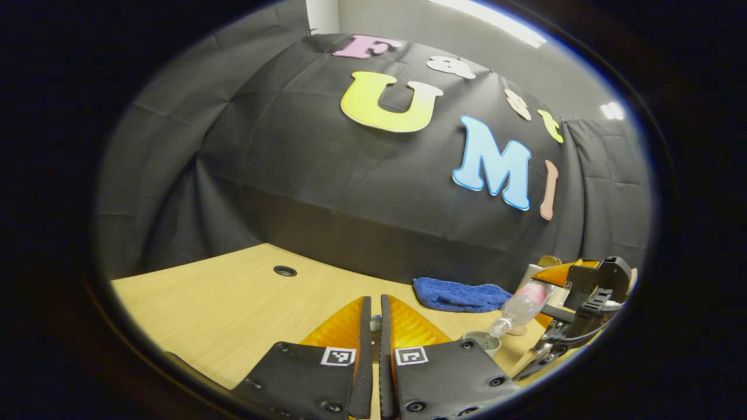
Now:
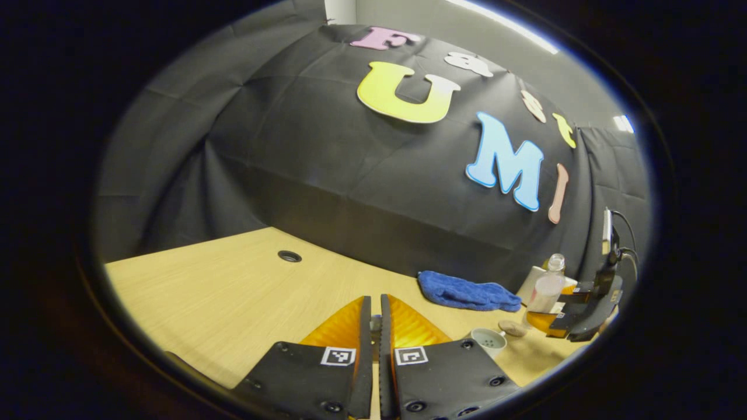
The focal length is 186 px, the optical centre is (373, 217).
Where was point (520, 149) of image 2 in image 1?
[506, 150]
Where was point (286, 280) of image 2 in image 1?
[283, 293]
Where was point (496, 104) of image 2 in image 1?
[480, 106]
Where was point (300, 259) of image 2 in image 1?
[295, 273]
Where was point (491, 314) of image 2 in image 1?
[489, 315]
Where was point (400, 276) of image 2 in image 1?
[395, 284]
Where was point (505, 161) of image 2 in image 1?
[492, 163]
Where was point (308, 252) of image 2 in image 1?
[303, 266]
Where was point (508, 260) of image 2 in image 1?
[502, 260]
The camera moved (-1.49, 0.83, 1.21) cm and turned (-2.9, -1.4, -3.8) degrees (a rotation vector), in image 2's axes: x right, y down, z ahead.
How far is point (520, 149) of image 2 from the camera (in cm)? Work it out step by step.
Same point in image 1: (506, 150)
Lens distortion: too large to triangulate
Depth by eye ≈ 52.0 cm
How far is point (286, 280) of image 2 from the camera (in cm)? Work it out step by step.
Same point in image 1: (283, 293)
Lens distortion: too large to triangulate
Depth by eye ≈ 29.9 cm
